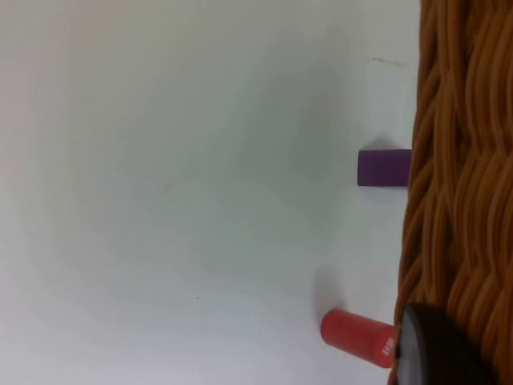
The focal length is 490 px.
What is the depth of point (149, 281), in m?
0.323
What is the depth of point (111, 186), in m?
0.314
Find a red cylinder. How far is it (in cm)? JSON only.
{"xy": [367, 338], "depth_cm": 33.8}
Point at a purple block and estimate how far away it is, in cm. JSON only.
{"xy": [381, 168], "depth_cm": 40.0}
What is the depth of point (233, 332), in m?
0.348
